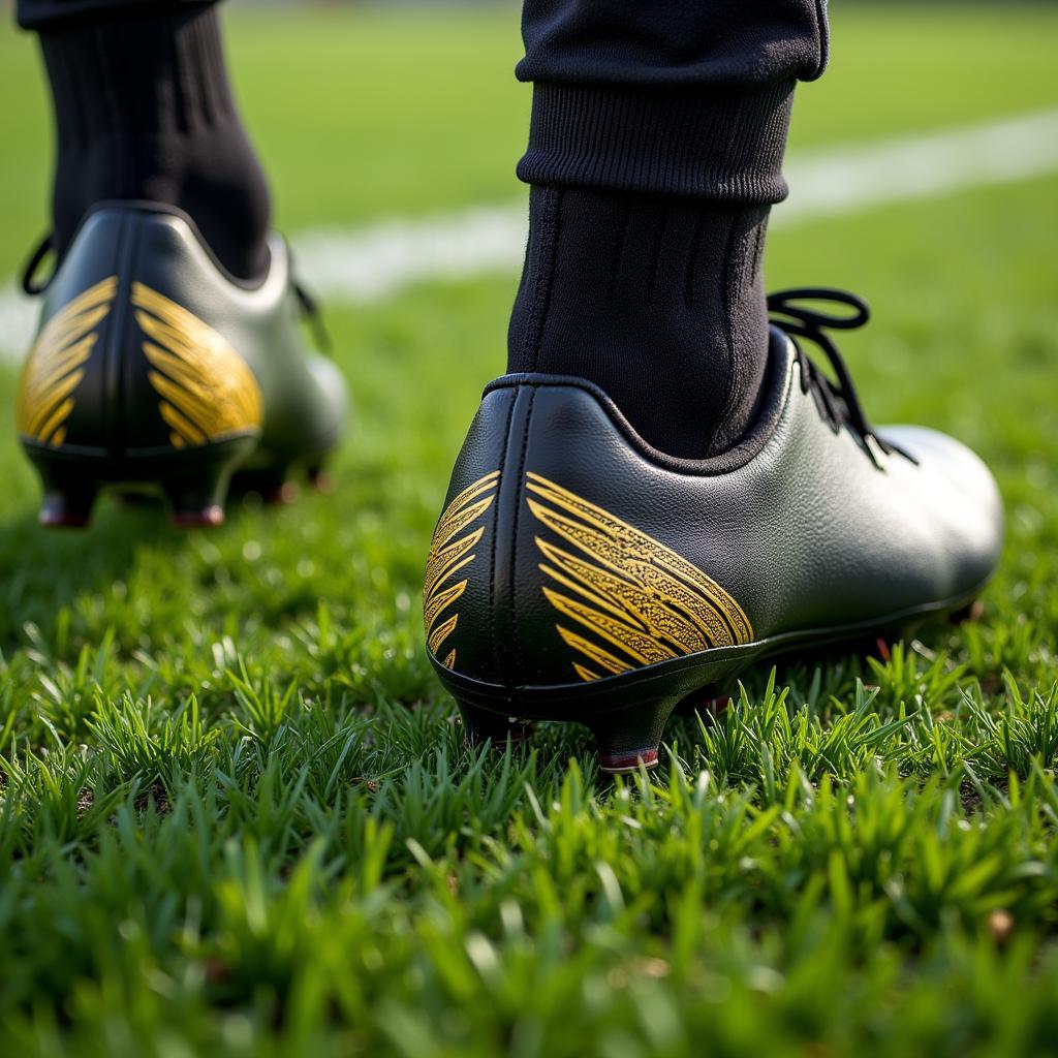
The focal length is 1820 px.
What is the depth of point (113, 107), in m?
0.880
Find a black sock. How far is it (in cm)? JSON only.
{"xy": [648, 309], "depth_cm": 68.7}
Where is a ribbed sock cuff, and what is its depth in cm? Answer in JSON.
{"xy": [661, 139], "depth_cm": 66.5}
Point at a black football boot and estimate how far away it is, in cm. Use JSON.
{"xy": [686, 543], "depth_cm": 67.5}
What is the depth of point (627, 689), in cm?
66.2
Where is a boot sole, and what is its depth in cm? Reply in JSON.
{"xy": [659, 688], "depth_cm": 67.2}
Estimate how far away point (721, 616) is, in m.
0.687
